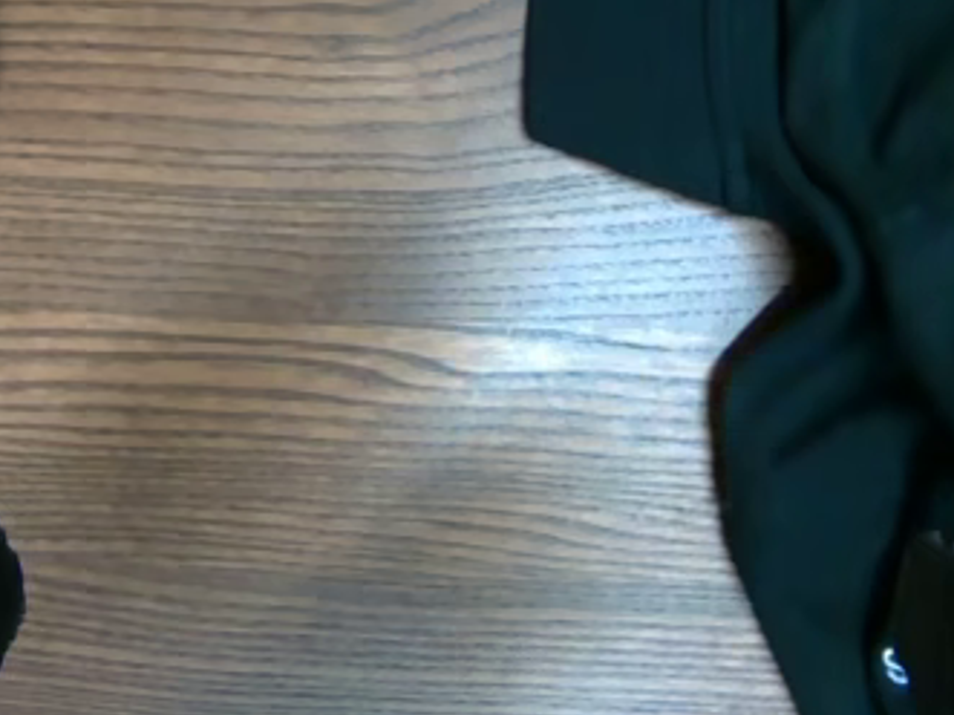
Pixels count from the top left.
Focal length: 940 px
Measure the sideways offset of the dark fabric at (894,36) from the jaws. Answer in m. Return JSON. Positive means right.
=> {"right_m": 0.135}
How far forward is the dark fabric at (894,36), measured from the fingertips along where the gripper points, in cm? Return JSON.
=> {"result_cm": 21.4}
